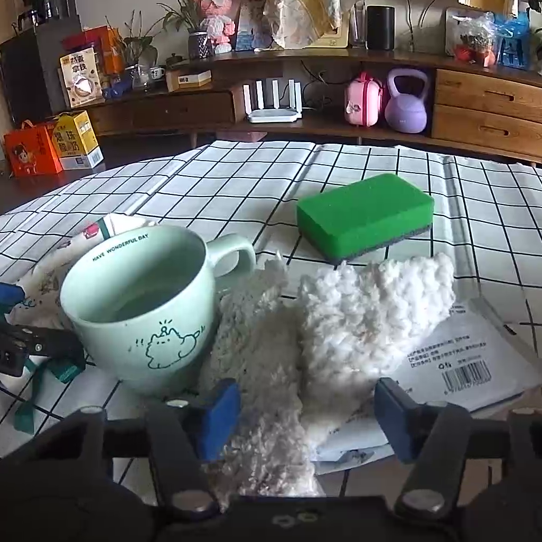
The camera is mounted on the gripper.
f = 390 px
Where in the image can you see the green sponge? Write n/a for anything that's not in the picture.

(364, 213)

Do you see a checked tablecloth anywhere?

yes

